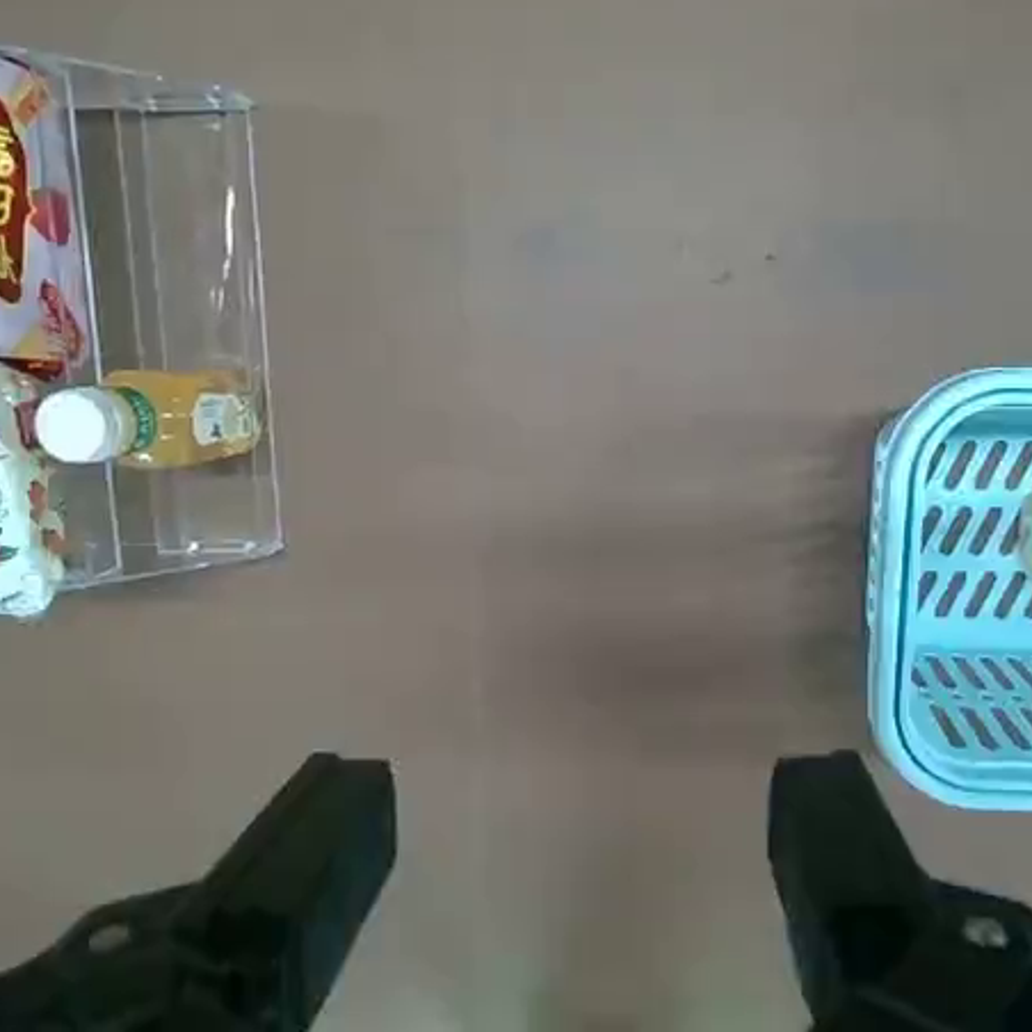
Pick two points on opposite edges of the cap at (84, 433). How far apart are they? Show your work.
True size ≈ 3.9 cm
Edge pixels: (84, 389), (84, 462)
Size in pixels = 462 - 389 = 73 px
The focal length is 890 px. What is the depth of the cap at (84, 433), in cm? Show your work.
Depth = focal length · true size / size in pixels = 890 · 3.9 / 73 = 47.5 cm
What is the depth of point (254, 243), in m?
0.60
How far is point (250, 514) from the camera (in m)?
0.64
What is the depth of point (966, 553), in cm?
63.1
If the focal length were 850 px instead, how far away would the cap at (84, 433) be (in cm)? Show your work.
Depth = focal length · true size / size in pixels = 850 · 3.9 / 73 = 45.4 cm
